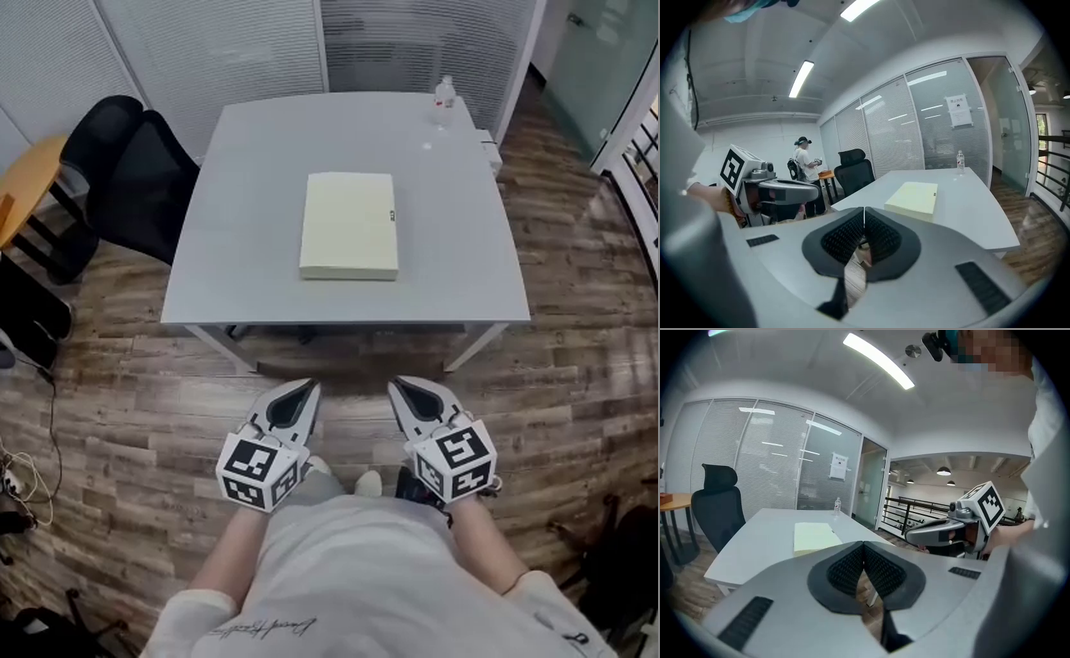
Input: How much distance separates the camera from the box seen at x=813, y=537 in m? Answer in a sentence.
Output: It's roughly 0.5 meters from the lens.
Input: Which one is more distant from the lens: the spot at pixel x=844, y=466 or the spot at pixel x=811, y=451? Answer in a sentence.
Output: The spot at pixel x=844, y=466 is further away.
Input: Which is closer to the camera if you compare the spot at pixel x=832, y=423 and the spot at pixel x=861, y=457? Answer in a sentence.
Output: The spot at pixel x=832, y=423 sits closer.
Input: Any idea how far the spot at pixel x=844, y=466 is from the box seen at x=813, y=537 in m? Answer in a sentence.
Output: I'd say 1.6 meters.
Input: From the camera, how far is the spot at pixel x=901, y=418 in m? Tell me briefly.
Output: Maybe 2.4 meters.
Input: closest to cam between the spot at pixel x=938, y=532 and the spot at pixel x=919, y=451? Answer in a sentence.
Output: The spot at pixel x=938, y=532 sits closer.
